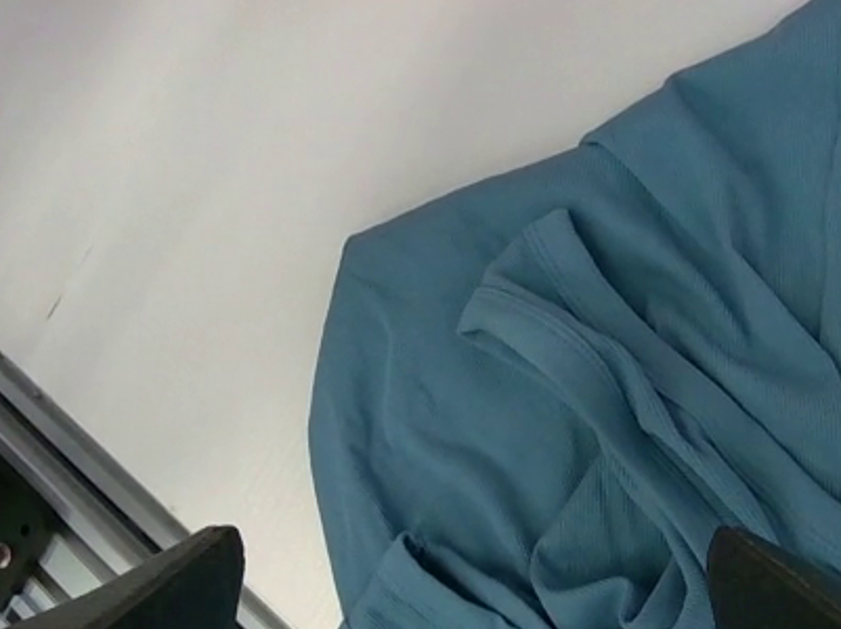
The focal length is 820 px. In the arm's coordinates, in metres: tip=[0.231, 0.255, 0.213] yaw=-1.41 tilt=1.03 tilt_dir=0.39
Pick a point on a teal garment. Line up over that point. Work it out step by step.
Teal garment: at (607, 355)
Spot straight below the gripper: (652, 536)
Error right in the image: about -0.009 m
Error up in the image: about 0.066 m
Image right, in the arm's axes = (cos(yaw), sin(yaw)) = (cos(-1.41), sin(-1.41)) = (0.160, -0.987)
Image up, in the arm's axes = (-sin(yaw), cos(yaw)) = (0.987, 0.160)
Move = error right * image right + error up * image up = -0.009 * (0.160, -0.987) + 0.066 * (0.987, 0.160) = (0.064, 0.019) m
New position = tip + move = (0.231, 0.255) + (0.064, 0.019) = (0.295, 0.274) m
Distance to move = sqrt(0.064^2 + 0.019^2) = 0.067 m
Already lined up (within 0.02 m)? 0.067 >= 0.02, so no
